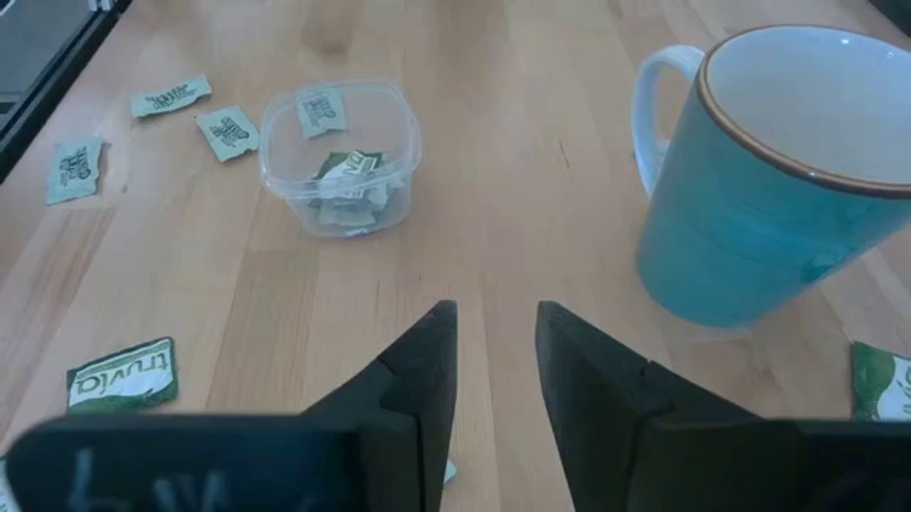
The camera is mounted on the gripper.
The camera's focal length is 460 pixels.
If a tool must reach the teal mug located at (776, 182) from the side not facing the green sachet located at (128, 381), is that left or right, from the camera's view?
right
In the camera image, the pale sachet located at (160, 101) is absent from which side of the teal mug located at (776, 182): left or right?
right
Suppose a cable pulls the green sachet located at (128, 381) and the pale sachet located at (160, 101) toward the lens at the same speed. Does the green sachet located at (128, 381) arrive first?
yes
Turn the image upside down: which of the green sachet located at (128, 381) or the pale sachet located at (160, 101) would now appear lower?
the pale sachet
If the camera were focused on the pale sachet located at (160, 101), would switching to the green sachet located at (128, 381) mean focusing nearer?
yes
Would pushing the green sachet located at (128, 381) toward the gripper mean moving it rightward in the camera's view?
yes
